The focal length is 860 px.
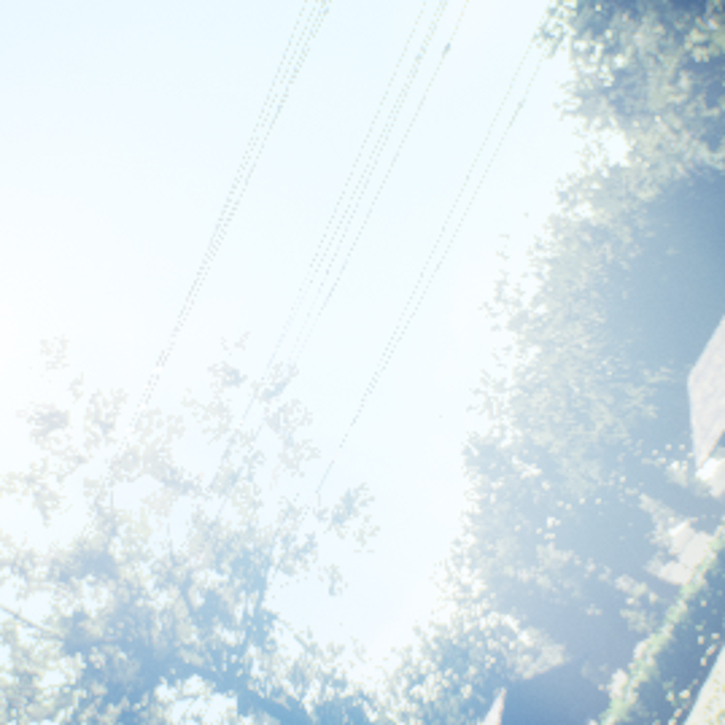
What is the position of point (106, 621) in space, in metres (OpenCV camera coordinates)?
(-8.39, 8.34, 27.23)

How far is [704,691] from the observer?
35.3 meters

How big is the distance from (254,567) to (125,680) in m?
5.37

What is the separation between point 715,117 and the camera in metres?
67.1

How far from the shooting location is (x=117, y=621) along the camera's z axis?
27689 mm

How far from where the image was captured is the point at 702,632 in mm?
43275

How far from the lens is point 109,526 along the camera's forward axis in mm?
26744

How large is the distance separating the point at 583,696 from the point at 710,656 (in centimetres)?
860

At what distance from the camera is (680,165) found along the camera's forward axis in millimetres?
55766

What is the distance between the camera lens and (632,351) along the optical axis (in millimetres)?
54735

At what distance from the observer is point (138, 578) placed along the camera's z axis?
27.8 m

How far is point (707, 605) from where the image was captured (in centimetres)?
4472

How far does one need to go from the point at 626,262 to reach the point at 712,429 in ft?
89.0

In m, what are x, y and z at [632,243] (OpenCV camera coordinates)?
(15.87, -7.15, 53.37)

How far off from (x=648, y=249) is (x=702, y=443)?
28.6 metres

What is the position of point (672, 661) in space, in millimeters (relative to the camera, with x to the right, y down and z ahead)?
(13770, 13538, 40351)
